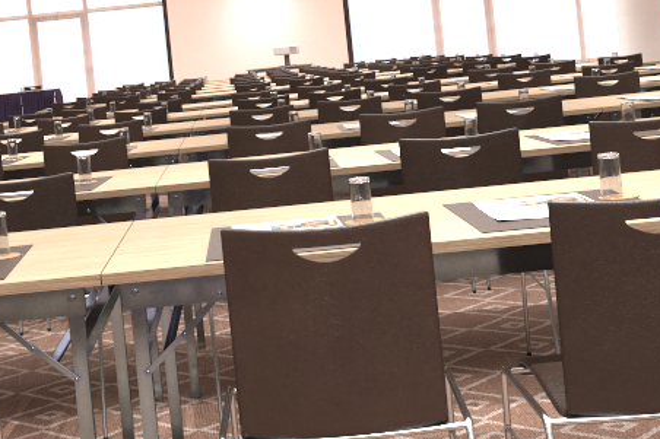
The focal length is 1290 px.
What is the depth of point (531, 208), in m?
3.31
